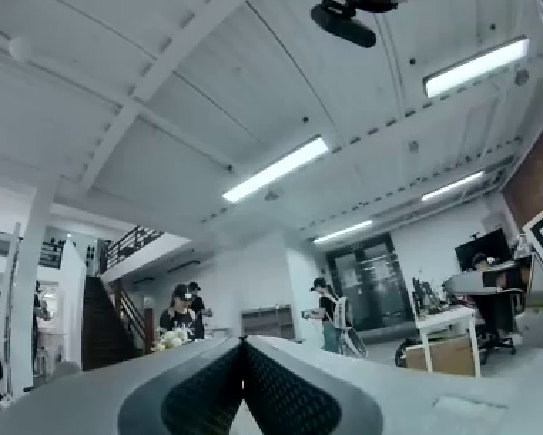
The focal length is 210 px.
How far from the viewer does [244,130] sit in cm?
211.4

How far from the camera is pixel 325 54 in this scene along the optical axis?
60.73 inches

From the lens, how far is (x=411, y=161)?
10.356ft

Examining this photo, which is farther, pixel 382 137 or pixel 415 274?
pixel 415 274

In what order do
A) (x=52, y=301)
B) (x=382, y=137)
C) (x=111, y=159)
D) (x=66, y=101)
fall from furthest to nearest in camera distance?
(x=52, y=301)
(x=382, y=137)
(x=111, y=159)
(x=66, y=101)

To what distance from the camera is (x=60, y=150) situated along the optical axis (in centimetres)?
162.2

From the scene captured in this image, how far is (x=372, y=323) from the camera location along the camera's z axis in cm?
512.2

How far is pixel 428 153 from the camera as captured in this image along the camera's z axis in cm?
300.0

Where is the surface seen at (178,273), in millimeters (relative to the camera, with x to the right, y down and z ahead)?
(-2399, 1453, 5190)

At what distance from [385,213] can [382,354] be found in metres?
3.017

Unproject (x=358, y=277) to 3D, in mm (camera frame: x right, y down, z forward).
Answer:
(2367, 1592, 5584)

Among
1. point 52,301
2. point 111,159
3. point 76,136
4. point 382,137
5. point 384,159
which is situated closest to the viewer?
point 76,136

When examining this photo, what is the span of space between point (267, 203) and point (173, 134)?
1.924 metres

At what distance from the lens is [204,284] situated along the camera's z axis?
4.748 m

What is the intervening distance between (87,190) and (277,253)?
10.910 ft

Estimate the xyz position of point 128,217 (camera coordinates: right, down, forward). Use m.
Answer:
(-1.986, -0.016, 2.643)

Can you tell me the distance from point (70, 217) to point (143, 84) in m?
8.406

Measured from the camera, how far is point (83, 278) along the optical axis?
3.229 metres

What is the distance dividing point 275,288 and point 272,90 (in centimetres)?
334.8

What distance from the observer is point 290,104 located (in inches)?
76.57

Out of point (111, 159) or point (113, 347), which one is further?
point (113, 347)

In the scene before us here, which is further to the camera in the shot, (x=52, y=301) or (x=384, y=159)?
(x=52, y=301)

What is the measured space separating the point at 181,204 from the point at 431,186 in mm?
4488
